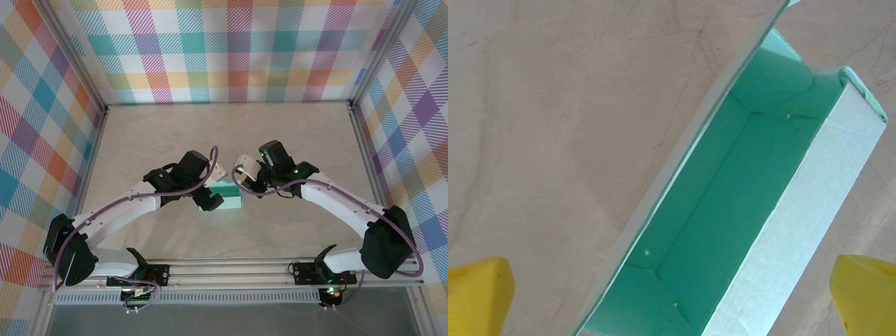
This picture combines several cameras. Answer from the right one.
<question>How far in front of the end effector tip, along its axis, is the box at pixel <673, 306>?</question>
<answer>61 mm.</answer>
